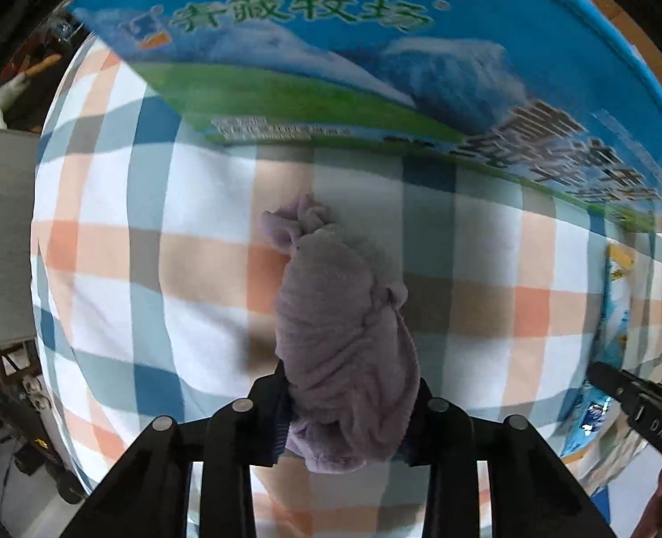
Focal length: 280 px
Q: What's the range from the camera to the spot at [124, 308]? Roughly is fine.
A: 132 mm from the camera.
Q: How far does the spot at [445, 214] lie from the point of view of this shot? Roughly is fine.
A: 133 mm from the camera.
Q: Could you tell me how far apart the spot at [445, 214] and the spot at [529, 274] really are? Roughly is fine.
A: Just about 73 mm.
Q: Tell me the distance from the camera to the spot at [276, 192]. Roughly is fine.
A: 127 mm or so.
